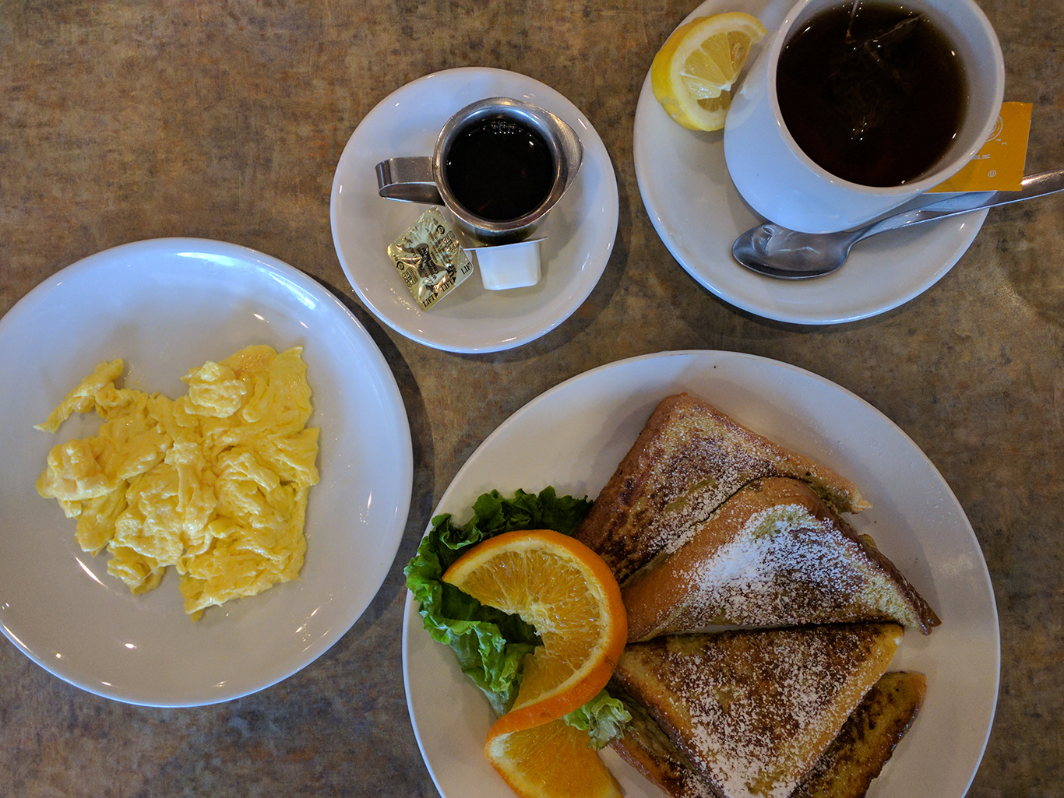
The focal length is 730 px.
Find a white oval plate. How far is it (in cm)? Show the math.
Pixel: (392, 218)
Edge pixels: (349, 142), (585, 295)
Size in the image = sqrt((585 - 349)^2 + (295 - 142)^2) = 281 px
Actual size: about 12.9 cm
Distance from the camera = focal length * actual size / size in the image = 730 * 12.9 / 281 = 33.5 cm
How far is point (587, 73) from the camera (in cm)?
37.4
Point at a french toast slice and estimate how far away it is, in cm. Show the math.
Pixel: (772, 571)
Edge pixels: (627, 583), (895, 568)
Size in the image = sqrt((895 - 627)^2 + (583 - 568)^2) = 268 px
Actual size: about 12.5 cm
Distance from the camera = focal length * actual size / size in the image = 730 * 12.5 / 268 = 34.0 cm
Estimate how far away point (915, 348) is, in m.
0.38
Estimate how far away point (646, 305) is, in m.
0.38
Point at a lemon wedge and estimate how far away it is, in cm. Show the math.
Pixel: (703, 67)
Edge pixels: (672, 117), (738, 12)
Size in the image = sqrt((738 - 672)^2 + (117 - 12)^2) = 124 px
Actual size: about 5.1 cm
Distance from the camera = focal length * actual size / size in the image = 730 * 5.1 / 124 = 30.0 cm
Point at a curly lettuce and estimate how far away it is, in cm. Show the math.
Pixel: (491, 626)
Edge pixels: (448, 513), (597, 747)
Size in the image = sqrt((597 - 448)^2 + (747 - 513)^2) = 277 px
Actual size: about 13.0 cm
Distance from the camera = focal length * actual size / size in the image = 730 * 13.0 / 277 = 34.3 cm
